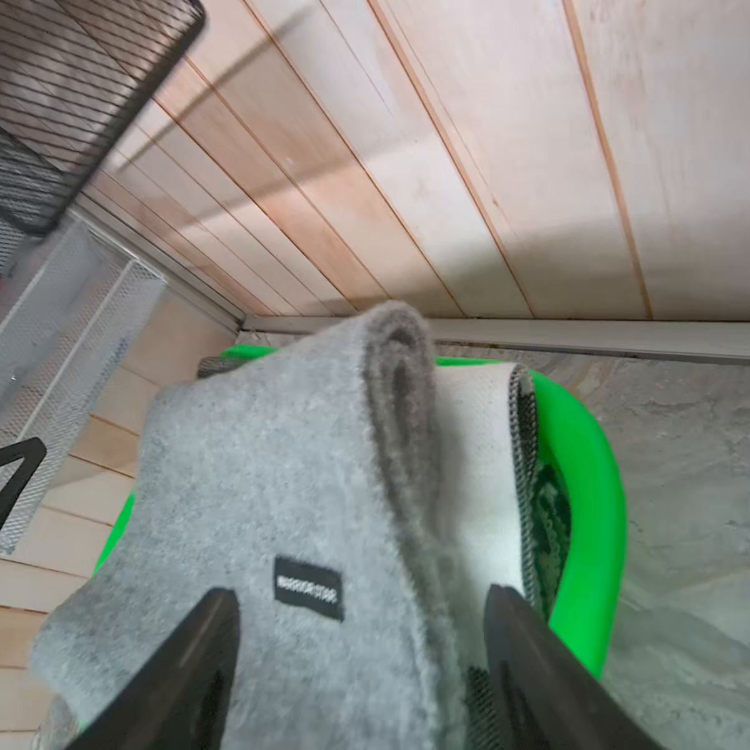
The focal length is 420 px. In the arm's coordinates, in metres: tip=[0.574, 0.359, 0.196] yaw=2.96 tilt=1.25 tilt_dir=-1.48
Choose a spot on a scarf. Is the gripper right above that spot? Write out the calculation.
Scarf: at (256, 467)
Going straight down, the gripper lands at: (596, 680)
Error right in the picture ≈ -0.103 m
Error up in the picture ≈ 0.081 m
Picture right, in the arm's axes = (cos(yaw), sin(yaw)) = (cos(2.96), sin(2.96)) = (-0.984, 0.181)
Picture up, in the arm's axes = (-sin(yaw), cos(yaw)) = (-0.181, -0.984)
Move = error right × picture right + error up × picture up = -0.103 × (-0.984, 0.181) + 0.081 × (-0.181, -0.984) = (0.087, -0.098) m
New position = tip + move = (0.574, 0.359) + (0.087, -0.098) = (0.661, 0.261) m
Distance to move = √(0.087² + (-0.098)²) = 0.131 m
Lined up (within 0.02 m)? 0.131 ≥ 0.02, so no
